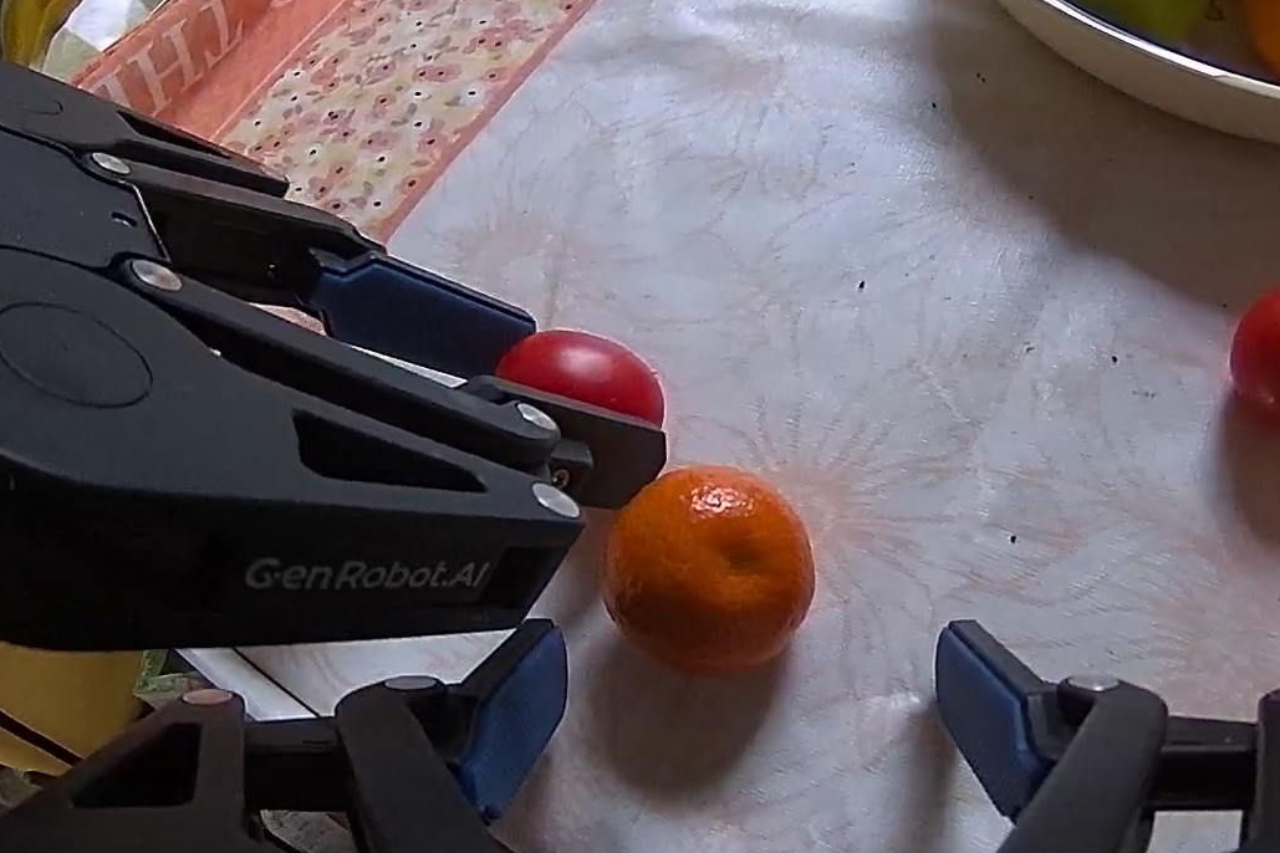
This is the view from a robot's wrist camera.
After a pan to centre the bowl at (1210,83) that goes twice as far as needed, on which side of centre does the bowl at (1210,83) end up, left or right?
Answer:
left
If the bowl at (1210,83) were slid sideways to the nearer side edge of the photo, which edge would it reach, left or right?
Answer:
right
